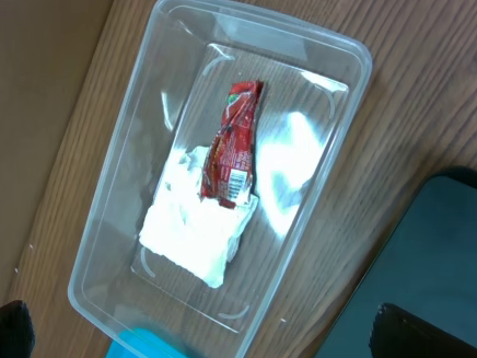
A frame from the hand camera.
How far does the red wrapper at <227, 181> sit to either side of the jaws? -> 2.5 cm to the right, roughly.
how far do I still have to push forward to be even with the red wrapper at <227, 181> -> 25.6 cm.
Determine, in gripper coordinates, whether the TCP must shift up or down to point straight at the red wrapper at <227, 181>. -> It's down.
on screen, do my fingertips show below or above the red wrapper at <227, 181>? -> The fingertips appear below the red wrapper at <227, 181> in the photo.
